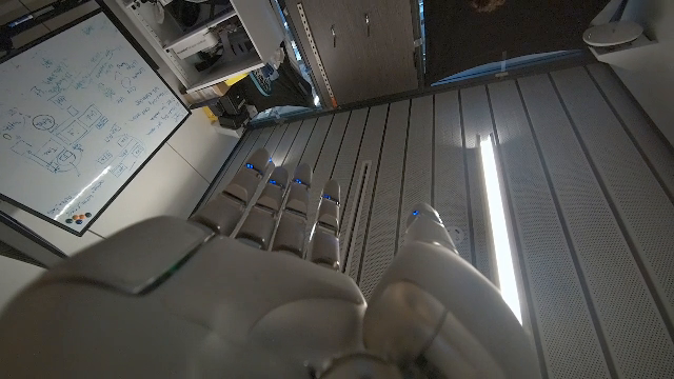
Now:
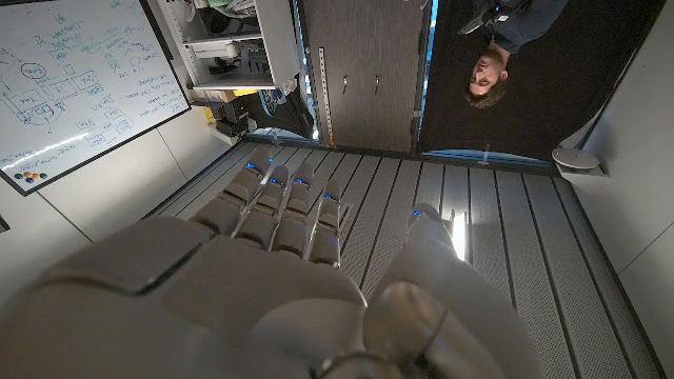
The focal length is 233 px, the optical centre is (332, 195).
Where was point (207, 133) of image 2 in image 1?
[213, 132]
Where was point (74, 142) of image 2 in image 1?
[102, 177]
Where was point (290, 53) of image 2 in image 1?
[268, 20]
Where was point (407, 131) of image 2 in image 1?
[410, 65]
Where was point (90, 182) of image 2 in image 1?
[127, 209]
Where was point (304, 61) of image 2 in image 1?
[286, 25]
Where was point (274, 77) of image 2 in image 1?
[260, 53]
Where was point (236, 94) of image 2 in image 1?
[228, 84]
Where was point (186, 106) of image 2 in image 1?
[186, 112]
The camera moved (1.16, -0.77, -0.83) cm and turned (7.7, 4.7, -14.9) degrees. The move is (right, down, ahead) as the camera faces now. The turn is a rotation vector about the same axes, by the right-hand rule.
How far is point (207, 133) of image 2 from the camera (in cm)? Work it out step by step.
Same point in image 1: (213, 132)
Lens distortion: small
Corrected for the turn = (213, 132) rotated by (-7.7, -4.7, 14.9) degrees = (210, 132)
Disparity in x = 210 - 207 = 3 px, too small to triangulate
Depth ~ 236.7 cm
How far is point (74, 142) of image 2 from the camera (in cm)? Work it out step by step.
Same point in image 1: (102, 177)
Lens distortion: small
Corrected for the turn = (102, 177) rotated by (-7.7, -4.7, 14.9) degrees = (76, 143)
Disparity in x = 76 - 74 = 2 px, too small to triangulate
Depth ~ 140.7 cm
